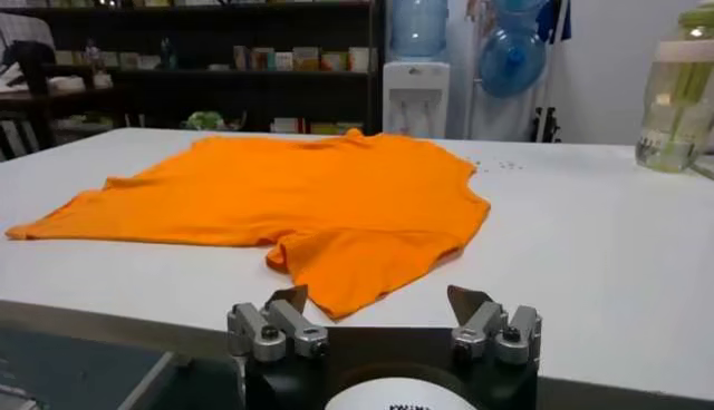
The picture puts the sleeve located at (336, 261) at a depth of 35.4 centimeters.
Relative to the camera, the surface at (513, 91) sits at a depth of 160.8 centimeters.
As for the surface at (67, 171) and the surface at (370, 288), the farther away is the surface at (67, 171).
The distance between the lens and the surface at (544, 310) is 29.5 centimeters.
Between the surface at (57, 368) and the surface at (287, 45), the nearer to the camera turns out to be the surface at (57, 368).
